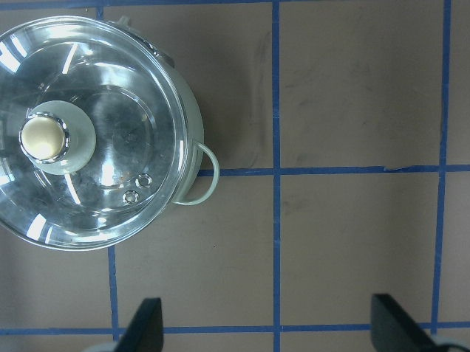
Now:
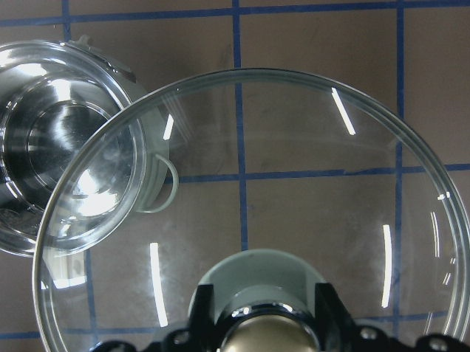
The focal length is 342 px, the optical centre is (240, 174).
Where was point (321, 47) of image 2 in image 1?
[364, 37]
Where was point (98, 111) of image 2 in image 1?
[133, 98]
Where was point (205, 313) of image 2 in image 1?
on the gripper
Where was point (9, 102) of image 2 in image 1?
[42, 84]
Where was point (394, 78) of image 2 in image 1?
[439, 71]
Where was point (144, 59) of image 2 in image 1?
[179, 46]
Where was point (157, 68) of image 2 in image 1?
[192, 55]
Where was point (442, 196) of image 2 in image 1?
out of view
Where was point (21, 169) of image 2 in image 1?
hidden
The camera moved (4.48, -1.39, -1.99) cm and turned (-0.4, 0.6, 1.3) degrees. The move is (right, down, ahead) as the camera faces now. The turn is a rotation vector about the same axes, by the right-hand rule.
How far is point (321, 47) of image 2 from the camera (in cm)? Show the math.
Match in image 1: (364, 37)
Lens distortion: small
Without the rotation = (364, 37) rotated by (0.4, -0.6, -1.3) degrees = (357, 32)
Parallax in x = 357 − 321 = 36 px
Pixels from centre = 357 − 240 = 117 px
Depth = (focal length × move right − pixels from centre × move ahead) / parallax = (342 × 4.48 − 117 × (-1.99)) / 36 = (1532.16 − (-232.83)) / 36 = 1764.99 / 36 = 49.0 cm
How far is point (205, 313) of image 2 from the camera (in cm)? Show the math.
Match in image 1: it moves with the camera, so can't triangulate
Estimated depth ≈ 12.9 cm
